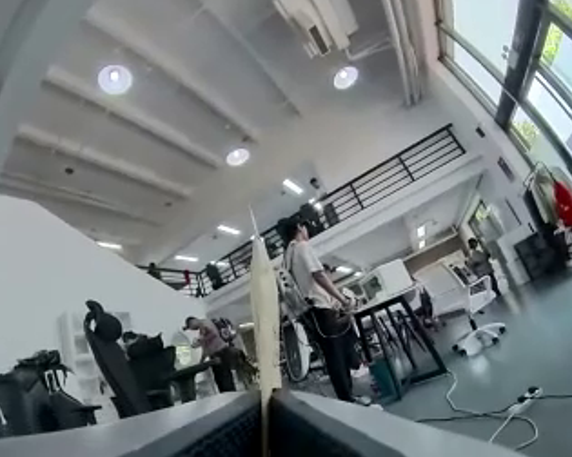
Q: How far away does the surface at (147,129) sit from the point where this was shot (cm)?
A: 592.2 cm or so.
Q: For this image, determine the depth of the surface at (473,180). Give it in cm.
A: I'd estimate 534.3 cm.
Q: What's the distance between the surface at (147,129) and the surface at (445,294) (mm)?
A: Looks like 6638 mm.
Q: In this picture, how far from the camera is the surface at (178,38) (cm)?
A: Depth: 451.2 cm.
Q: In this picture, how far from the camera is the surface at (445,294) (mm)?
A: Somewhere near 2277 mm.
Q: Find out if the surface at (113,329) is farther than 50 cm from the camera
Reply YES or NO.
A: YES.
